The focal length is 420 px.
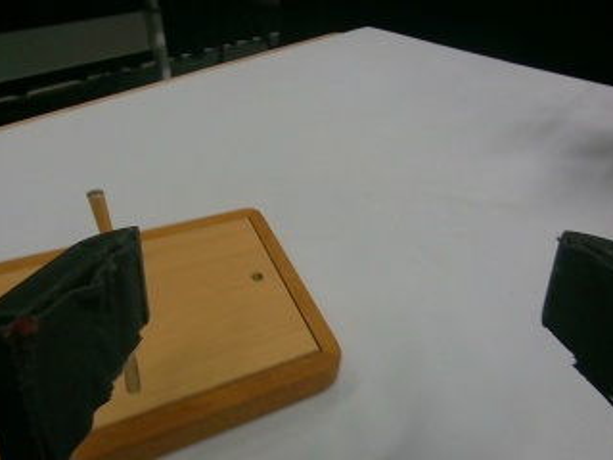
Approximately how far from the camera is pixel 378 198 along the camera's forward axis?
31.1cm

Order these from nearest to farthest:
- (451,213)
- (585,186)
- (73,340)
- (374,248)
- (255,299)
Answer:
(73,340), (255,299), (374,248), (451,213), (585,186)

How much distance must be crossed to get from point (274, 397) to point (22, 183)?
265 millimetres

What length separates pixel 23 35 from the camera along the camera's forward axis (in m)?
1.515

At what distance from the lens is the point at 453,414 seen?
0.604ft

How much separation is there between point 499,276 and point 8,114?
2184mm

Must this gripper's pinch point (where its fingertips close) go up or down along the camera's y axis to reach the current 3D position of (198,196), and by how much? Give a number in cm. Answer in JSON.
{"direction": "up", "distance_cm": 3.2}

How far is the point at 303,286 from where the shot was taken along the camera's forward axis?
0.211 meters

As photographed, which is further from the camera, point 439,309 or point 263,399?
point 439,309

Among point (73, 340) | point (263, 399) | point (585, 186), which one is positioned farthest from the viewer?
point (585, 186)

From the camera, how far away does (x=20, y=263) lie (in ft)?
0.714

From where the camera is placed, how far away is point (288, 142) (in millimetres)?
375

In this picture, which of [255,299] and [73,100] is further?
[73,100]

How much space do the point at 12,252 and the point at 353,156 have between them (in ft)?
0.843

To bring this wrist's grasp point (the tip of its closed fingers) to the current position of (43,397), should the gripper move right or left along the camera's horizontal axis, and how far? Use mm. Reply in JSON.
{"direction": "left", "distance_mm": 46}

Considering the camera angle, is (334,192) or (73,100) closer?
(334,192)

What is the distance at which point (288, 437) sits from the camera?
0.174 m

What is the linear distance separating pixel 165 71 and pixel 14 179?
1757mm

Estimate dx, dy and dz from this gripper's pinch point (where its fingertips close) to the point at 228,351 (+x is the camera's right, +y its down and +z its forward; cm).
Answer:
(-4.4, 4.6, 6.8)

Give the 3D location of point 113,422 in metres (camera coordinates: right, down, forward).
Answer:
(-0.073, 0.073, 0.157)

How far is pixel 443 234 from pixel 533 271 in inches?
2.31

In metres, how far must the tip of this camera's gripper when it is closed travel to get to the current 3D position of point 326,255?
0.148

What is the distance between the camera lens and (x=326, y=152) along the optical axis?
0.363 metres

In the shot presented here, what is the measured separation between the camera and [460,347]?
0.212 metres

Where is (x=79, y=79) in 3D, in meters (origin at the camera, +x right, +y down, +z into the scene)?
(-1.173, -0.777, 2.138)

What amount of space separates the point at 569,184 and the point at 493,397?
0.225 meters

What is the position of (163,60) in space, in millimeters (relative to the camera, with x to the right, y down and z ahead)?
(-636, -756, 1848)
